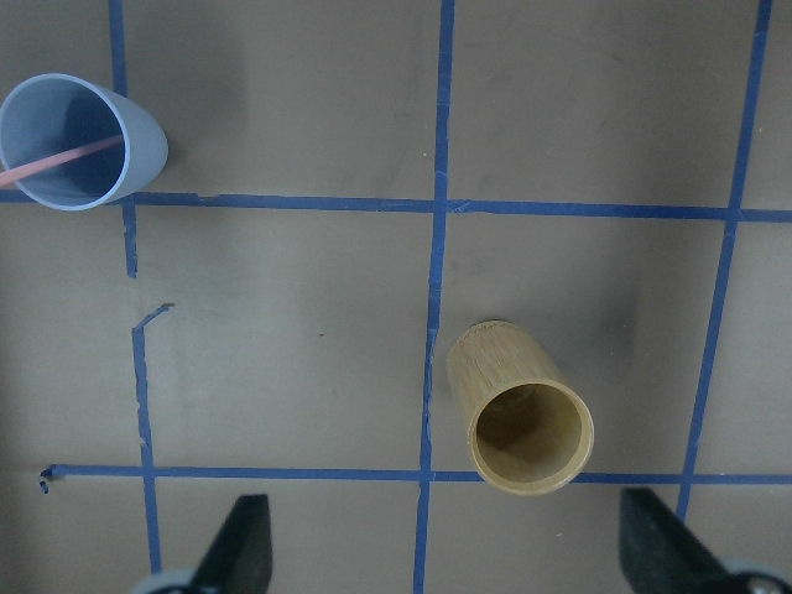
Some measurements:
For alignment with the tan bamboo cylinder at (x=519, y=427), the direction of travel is right.
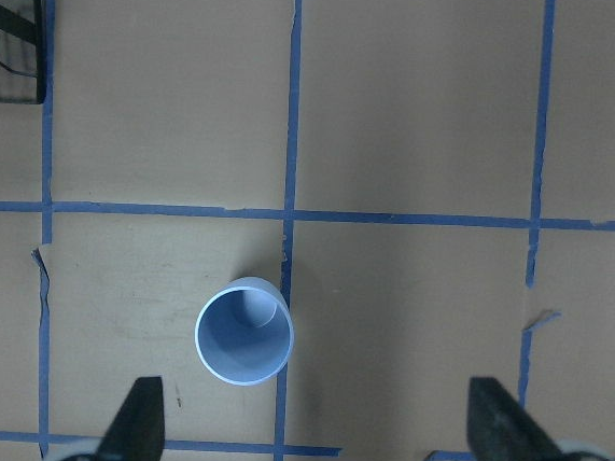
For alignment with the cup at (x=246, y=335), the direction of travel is left.
